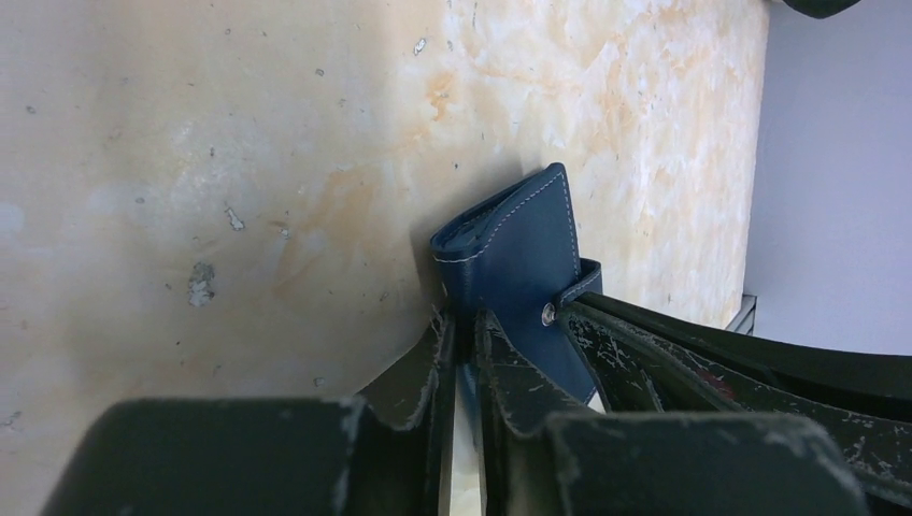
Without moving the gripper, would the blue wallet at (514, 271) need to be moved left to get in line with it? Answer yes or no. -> Yes.
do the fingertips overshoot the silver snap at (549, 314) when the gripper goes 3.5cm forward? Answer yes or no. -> Yes.
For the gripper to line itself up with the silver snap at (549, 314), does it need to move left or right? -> right
